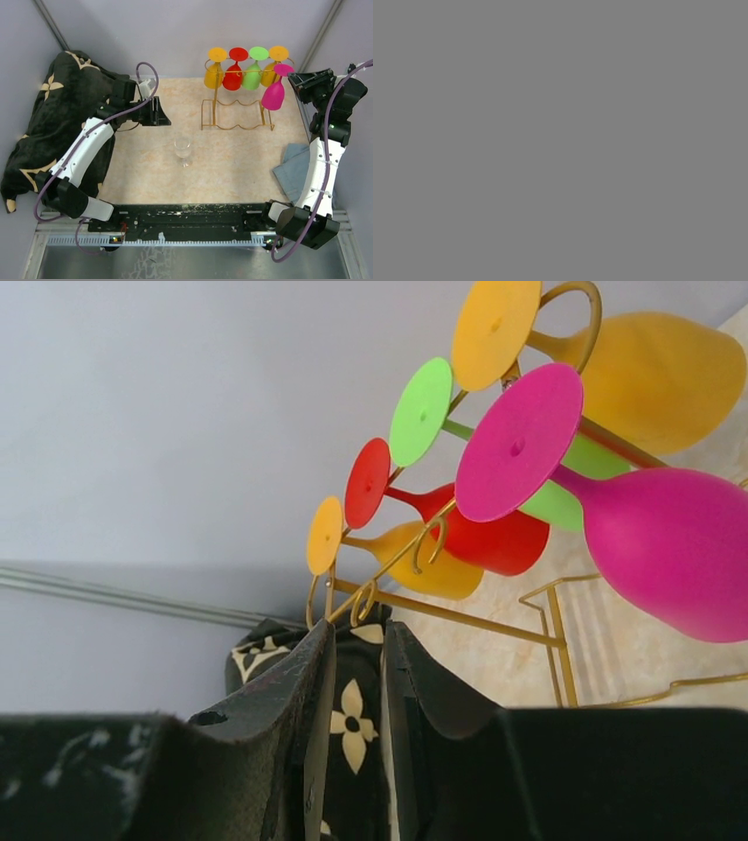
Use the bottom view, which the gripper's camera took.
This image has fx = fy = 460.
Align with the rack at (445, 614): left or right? right
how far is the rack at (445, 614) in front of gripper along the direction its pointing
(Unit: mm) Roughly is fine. 169 mm
